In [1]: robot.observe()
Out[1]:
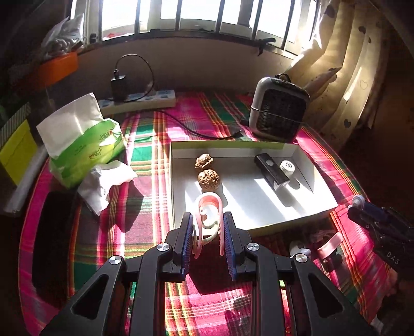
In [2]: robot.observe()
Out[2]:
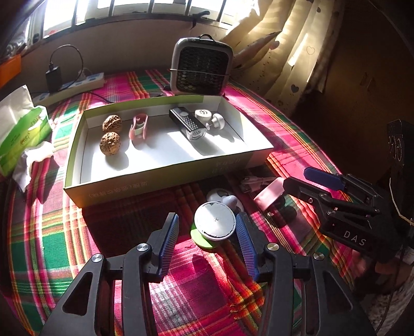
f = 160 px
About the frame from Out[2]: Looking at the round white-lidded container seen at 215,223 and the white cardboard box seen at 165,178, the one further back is the white cardboard box.
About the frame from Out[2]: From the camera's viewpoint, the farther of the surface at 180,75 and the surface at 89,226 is the surface at 180,75.
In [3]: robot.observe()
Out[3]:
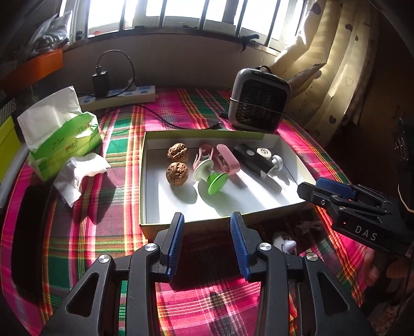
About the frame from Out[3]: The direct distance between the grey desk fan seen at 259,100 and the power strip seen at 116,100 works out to 33.6 centimeters.
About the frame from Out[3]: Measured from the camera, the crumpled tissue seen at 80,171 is 16.0 centimeters away.
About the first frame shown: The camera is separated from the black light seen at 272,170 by 23.0 centimeters.
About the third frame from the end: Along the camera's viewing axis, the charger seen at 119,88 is 32.0 centimeters out.
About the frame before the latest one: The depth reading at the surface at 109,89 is 29.5 centimeters.
